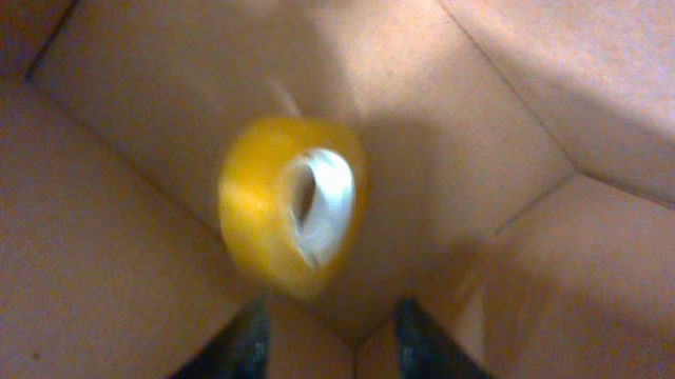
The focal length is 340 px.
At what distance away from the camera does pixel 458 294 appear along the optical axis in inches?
5.50

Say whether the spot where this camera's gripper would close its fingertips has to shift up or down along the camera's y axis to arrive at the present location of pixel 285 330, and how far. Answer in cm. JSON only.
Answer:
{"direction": "down", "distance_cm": 2.4}

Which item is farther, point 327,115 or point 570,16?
point 327,115

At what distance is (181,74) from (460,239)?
136 millimetres

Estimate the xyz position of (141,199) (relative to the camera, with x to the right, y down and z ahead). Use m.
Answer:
(-0.075, 0.004, 0.133)

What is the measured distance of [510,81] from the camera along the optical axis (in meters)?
0.129

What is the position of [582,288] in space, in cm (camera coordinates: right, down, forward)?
(7.7, 3.1, 10.5)

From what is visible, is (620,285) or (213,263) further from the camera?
(213,263)

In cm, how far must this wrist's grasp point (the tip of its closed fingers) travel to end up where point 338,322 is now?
8.0

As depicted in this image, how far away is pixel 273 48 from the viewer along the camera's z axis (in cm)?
13.1

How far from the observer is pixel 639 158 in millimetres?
101

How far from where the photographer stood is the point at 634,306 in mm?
91

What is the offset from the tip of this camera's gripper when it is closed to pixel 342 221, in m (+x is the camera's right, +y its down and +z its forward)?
(0.003, -0.021, 0.048)

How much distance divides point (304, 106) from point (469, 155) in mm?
71

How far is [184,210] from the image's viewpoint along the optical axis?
148 millimetres

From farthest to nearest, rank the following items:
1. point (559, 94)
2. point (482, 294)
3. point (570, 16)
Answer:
point (482, 294)
point (559, 94)
point (570, 16)

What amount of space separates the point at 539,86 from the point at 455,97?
1.16 inches

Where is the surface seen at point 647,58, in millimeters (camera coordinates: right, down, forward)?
(65, -27, 71)

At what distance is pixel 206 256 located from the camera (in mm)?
138

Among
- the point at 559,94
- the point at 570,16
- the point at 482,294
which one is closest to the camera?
the point at 570,16

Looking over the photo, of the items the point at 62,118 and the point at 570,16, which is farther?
the point at 62,118

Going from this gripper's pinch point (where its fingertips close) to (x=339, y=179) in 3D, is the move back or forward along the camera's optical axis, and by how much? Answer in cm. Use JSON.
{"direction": "forward", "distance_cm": 4.1}

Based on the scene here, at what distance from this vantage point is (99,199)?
0.117 metres

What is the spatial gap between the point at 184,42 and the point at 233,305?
0.103 metres

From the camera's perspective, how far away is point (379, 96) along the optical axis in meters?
0.135

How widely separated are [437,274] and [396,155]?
0.198 ft

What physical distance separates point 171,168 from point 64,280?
0.065 metres
